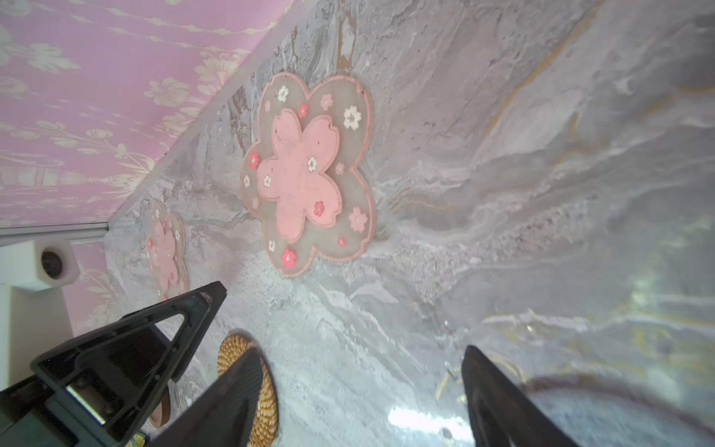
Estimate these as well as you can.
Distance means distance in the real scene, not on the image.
Length of the straight line joining point (483,383) and point (79,387)? Roughly is fine. Say it as you would aloud.
Answer: Twenty-one centimetres
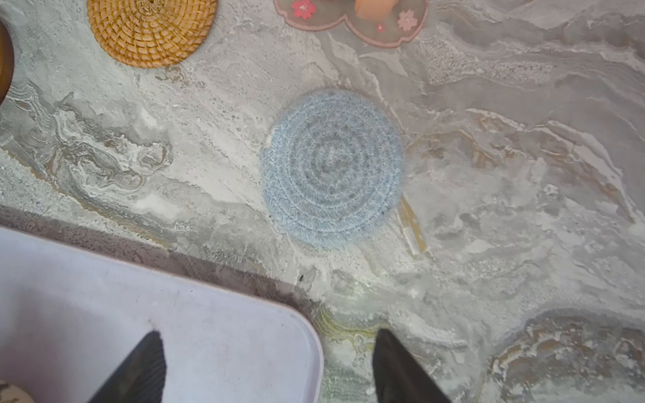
Length of the straight line joining point (518,211) and point (340,340)? Roughly is fine. Say it as you would aloud.
Answer: Fifteen centimetres
